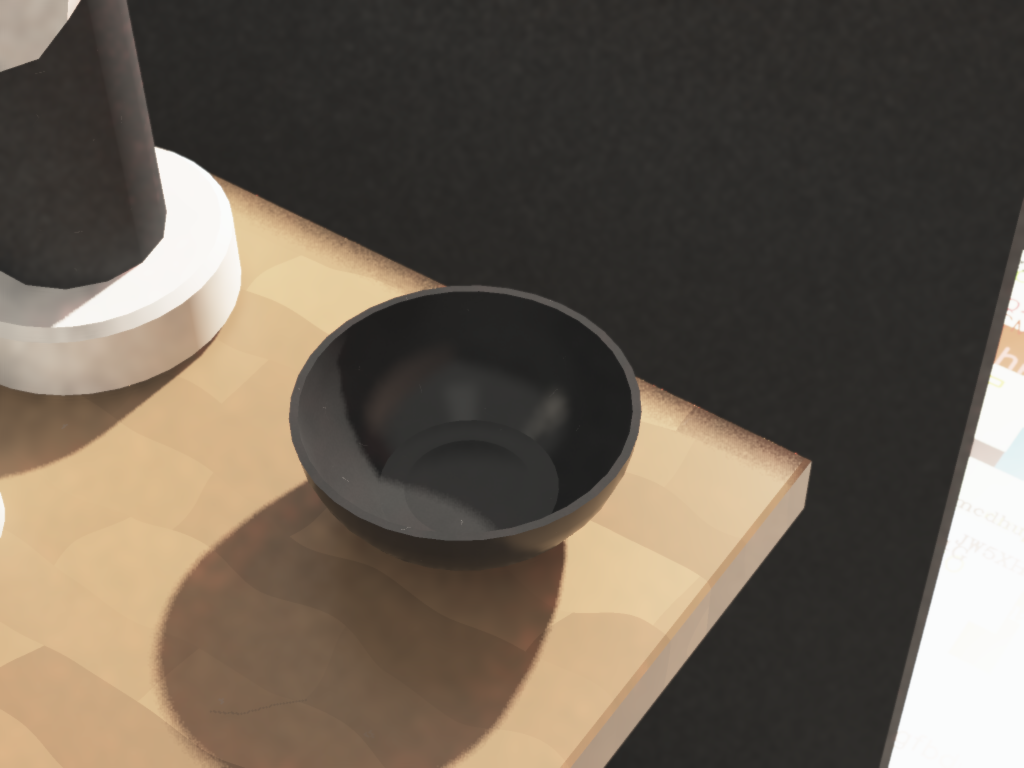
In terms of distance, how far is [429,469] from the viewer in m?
0.632

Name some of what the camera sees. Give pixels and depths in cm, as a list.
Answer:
- bowl (465, 425): 64.6 cm

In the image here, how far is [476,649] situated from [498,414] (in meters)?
0.100

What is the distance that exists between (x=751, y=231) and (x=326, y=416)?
0.880 ft

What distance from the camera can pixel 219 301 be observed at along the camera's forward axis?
0.677m

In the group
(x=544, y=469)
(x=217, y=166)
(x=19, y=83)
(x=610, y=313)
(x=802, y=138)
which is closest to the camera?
(x=19, y=83)

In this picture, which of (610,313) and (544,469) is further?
(610,313)

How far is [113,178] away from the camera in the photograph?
2.074 feet

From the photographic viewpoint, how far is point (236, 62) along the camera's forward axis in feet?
3.152

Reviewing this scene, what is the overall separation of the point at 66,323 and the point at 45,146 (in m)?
0.068

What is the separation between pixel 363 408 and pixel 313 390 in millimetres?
28

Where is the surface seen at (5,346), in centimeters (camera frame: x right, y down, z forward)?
(-18.5, -1.4, 64.6)

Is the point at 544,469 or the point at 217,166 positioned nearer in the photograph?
the point at 544,469

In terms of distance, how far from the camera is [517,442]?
0.640 metres

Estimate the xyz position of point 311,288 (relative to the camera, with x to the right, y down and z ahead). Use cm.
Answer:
(-8.0, -3.8, 70.6)

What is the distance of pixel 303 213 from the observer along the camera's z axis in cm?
100.9

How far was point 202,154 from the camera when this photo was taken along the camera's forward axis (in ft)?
3.393

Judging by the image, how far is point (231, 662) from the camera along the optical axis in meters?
0.579
